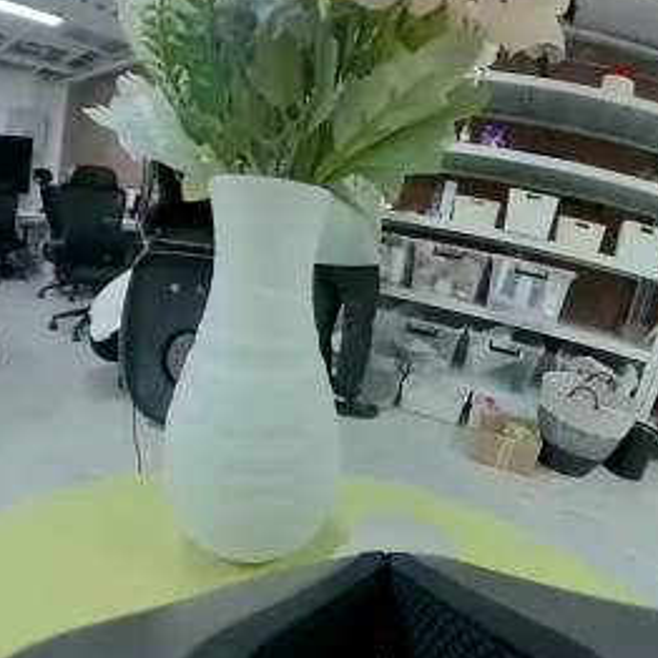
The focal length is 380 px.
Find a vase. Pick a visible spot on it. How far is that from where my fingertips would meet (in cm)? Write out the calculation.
Where the fingertips would meet: at (401, 548), depth ≈ 11.0 cm
Vase: at (249, 408), depth ≈ 16.2 cm
Forward = object depth − fingertip depth = 16.2 − 11.0 = 5.2 cm
Right of the fingertips ≈ -6.4 cm
Down from the fingertips ≈ -3.9 cm
Distance = √(forward² + right² + down²) = √(5.2² + (-6.4)² + (-3.9)²) = 9.1 cm
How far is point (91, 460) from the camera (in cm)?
112.8
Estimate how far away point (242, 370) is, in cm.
16.3
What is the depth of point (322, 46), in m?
0.115
